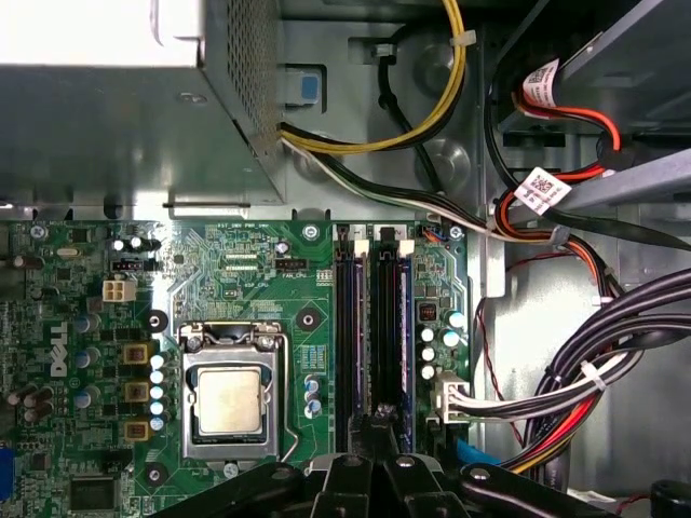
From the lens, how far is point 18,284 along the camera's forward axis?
0.207 meters

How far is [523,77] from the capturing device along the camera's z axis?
172mm

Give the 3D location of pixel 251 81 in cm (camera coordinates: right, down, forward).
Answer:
(-2.7, -5.3, 12.2)

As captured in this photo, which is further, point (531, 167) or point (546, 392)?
point (531, 167)

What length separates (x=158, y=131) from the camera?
105 millimetres

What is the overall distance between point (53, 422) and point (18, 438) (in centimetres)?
1.7

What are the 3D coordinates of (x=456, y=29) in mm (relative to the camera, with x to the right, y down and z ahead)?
(40, -85, 153)

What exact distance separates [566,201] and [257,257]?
138 millimetres

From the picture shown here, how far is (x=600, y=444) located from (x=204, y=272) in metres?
0.236

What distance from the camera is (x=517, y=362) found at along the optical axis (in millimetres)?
235

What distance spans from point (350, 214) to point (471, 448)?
0.126 metres

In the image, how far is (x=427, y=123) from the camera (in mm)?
172

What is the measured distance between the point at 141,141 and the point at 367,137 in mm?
137

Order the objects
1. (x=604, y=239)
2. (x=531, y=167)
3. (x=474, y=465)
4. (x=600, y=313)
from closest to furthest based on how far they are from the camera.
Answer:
(x=474, y=465), (x=600, y=313), (x=604, y=239), (x=531, y=167)

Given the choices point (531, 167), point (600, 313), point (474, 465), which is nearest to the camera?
point (474, 465)

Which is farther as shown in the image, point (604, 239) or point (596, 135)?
point (596, 135)

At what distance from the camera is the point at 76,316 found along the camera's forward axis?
8.10 inches

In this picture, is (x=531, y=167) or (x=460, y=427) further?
(x=531, y=167)

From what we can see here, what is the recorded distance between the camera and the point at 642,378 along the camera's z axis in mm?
241

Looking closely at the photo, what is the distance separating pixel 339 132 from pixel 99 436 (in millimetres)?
195

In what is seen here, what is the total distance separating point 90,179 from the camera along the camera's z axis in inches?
6.33

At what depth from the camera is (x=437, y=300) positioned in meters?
0.215

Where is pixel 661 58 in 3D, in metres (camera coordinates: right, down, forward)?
(0.109, -0.071, 0.146)
